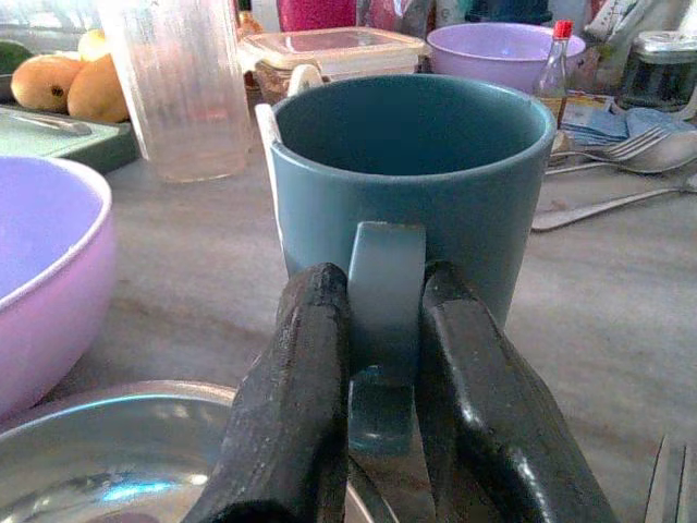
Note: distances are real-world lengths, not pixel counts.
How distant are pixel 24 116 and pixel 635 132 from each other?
0.52 m

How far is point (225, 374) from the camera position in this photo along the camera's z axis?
17.1 cm

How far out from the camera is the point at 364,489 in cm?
9.7

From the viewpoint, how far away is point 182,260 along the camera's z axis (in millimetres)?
236

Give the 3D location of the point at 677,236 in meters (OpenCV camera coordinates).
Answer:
(0.177, -0.011, 0.234)

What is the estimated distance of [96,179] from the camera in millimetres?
170

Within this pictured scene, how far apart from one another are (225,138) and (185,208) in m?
0.06

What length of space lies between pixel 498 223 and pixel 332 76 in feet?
0.88

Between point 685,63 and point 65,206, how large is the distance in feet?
1.49

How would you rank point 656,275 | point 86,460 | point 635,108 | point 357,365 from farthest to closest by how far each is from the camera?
1. point 635,108
2. point 656,275
3. point 86,460
4. point 357,365

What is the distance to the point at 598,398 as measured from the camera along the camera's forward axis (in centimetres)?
15.3

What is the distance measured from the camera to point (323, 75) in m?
0.33

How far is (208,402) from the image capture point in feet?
0.42

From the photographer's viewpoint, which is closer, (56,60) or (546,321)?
(546,321)

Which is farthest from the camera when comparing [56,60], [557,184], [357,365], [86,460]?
[56,60]

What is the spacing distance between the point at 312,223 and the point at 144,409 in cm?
7.8

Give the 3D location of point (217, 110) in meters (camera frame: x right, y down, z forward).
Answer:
(-0.087, -0.099, 0.297)

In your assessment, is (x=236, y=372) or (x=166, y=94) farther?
(x=166, y=94)

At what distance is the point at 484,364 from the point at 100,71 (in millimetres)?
468

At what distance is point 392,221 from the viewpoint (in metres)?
0.09

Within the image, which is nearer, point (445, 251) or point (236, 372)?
point (445, 251)

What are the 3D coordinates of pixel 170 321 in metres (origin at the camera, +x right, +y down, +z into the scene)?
(-0.079, 0.029, 0.198)

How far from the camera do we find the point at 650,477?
0.420ft
